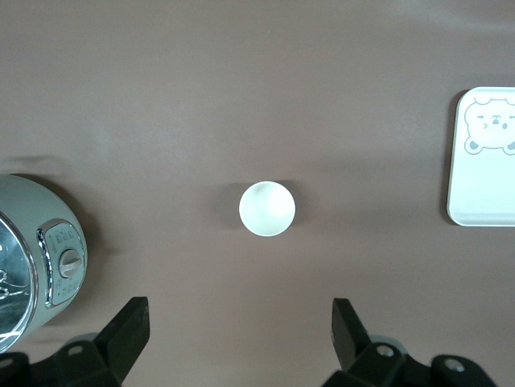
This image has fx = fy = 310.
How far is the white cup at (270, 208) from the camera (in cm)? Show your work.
Actual size ≈ 7.7 cm
Opposite edges: (239, 208), (294, 208)
Apparent size = 294 - 239 = 55 px
Distance from the camera = focal length · actual size / apparent size = 310 · 7.7 / 55 = 43.4 cm
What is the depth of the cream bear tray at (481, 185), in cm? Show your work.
Actual size ≈ 22.2 cm
Opposite edges: (481, 87), (481, 225)
Apparent size = 225 - 87 = 138 px
Distance from the camera = focal length · actual size / apparent size = 310 · 22.2 / 138 = 49.9 cm
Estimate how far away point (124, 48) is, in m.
0.479
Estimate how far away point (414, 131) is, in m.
0.500
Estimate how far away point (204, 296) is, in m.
0.538
